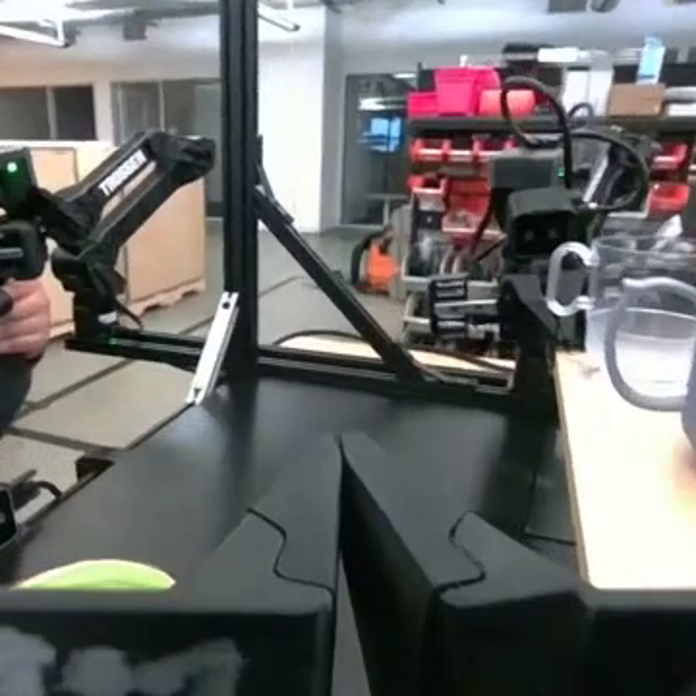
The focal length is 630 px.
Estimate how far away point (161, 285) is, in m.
3.689
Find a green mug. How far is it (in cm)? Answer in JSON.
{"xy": [109, 573], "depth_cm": 27.9}
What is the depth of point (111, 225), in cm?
82.1
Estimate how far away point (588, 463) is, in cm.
28.7
